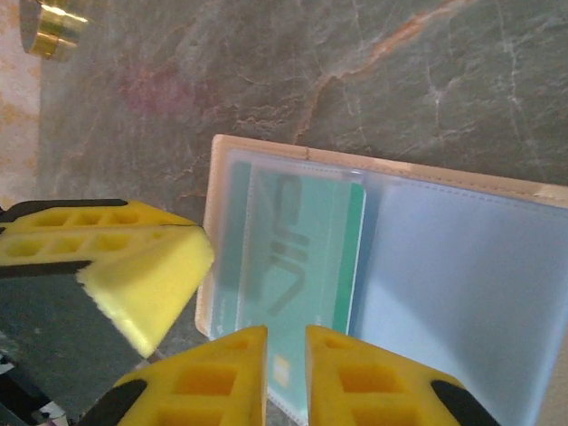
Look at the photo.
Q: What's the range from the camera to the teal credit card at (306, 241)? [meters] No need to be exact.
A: about 0.14 m
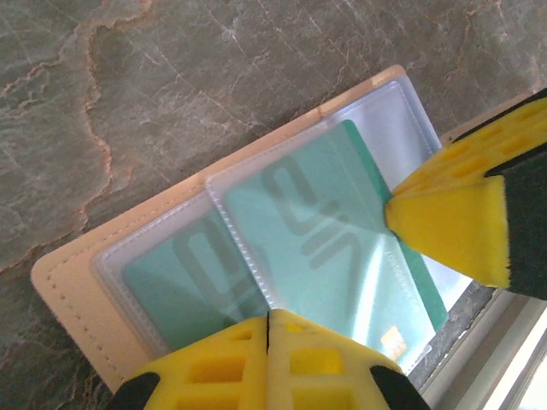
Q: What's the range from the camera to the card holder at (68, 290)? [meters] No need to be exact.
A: about 0.08 m
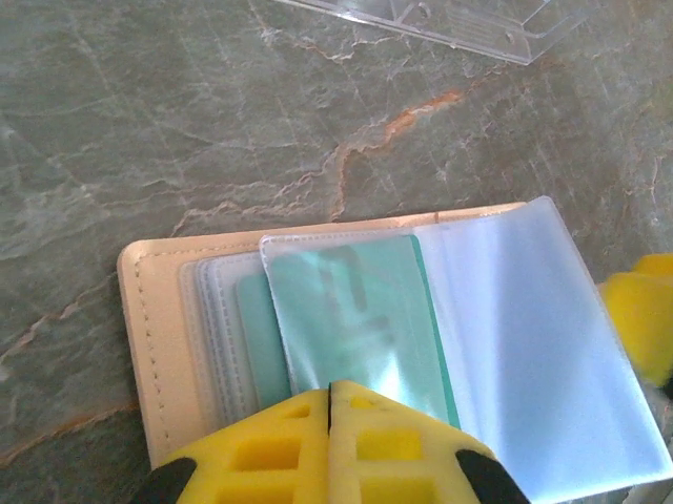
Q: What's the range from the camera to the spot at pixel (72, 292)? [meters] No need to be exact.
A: about 0.08 m
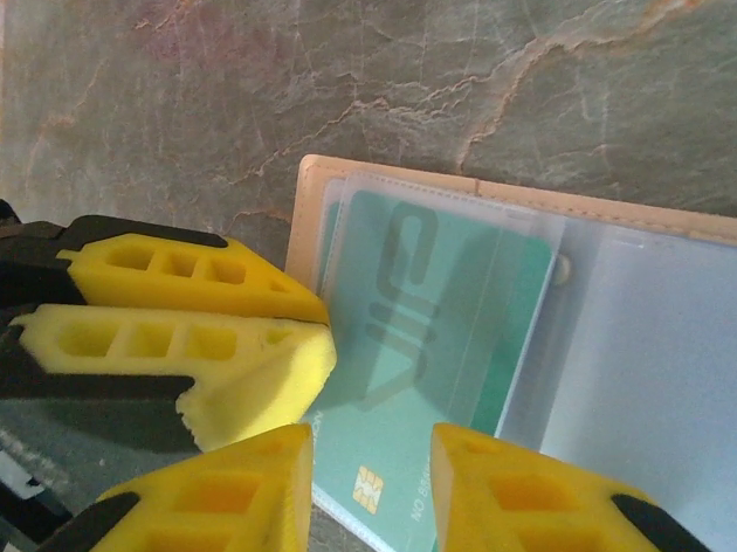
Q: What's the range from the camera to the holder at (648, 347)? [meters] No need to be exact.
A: about 0.09 m
